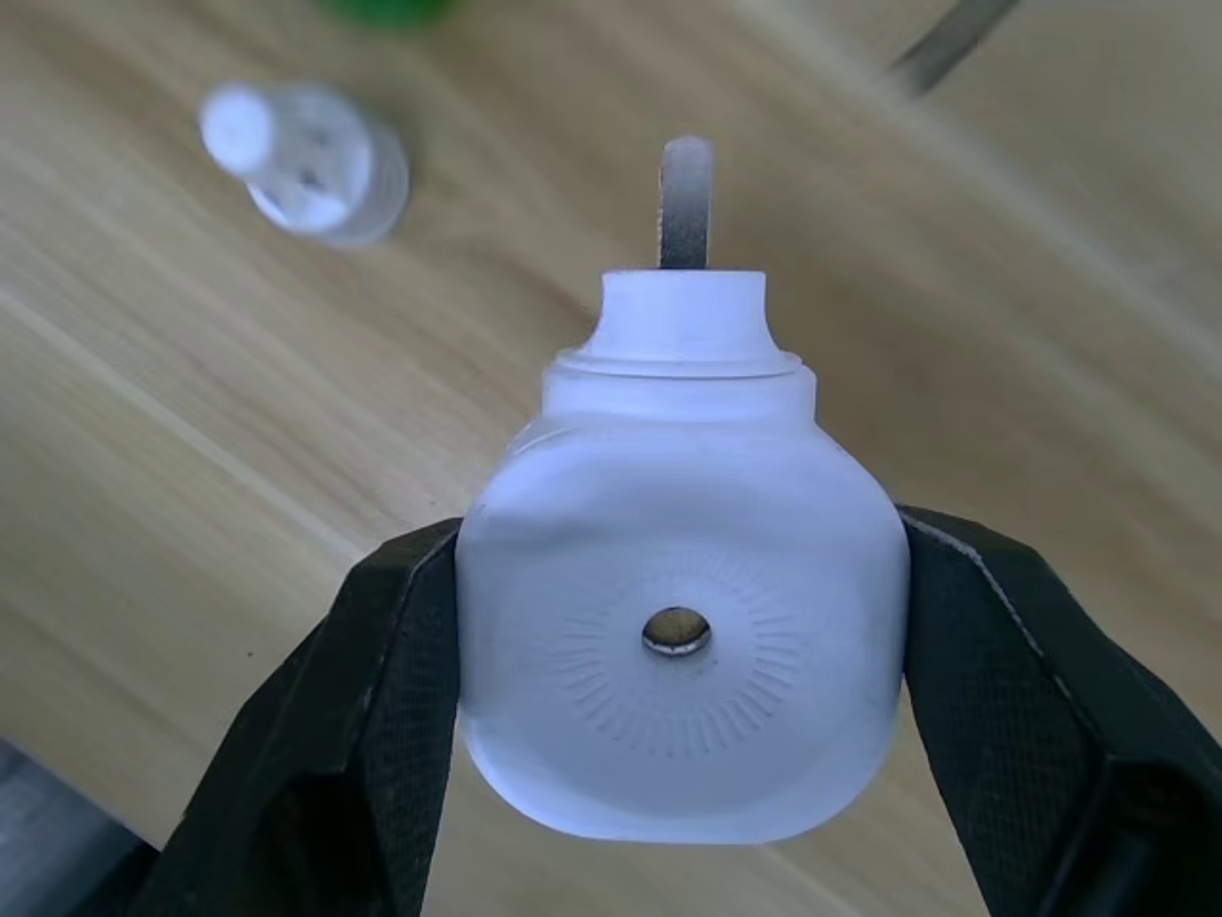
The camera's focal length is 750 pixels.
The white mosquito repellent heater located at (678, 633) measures 0.047 meters across.
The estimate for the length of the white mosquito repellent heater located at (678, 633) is 0.087 meters.
